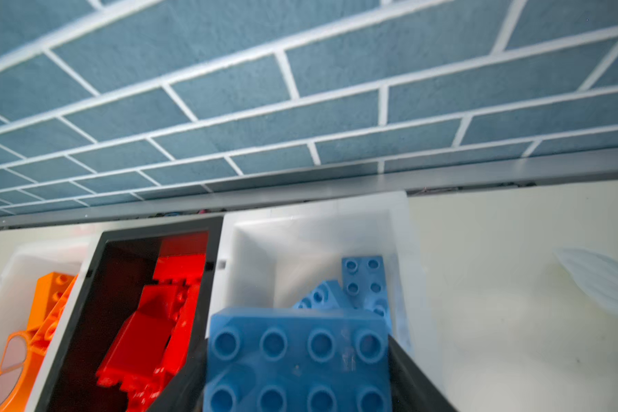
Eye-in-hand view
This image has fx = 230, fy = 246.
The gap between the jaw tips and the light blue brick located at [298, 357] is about 1.1 in.
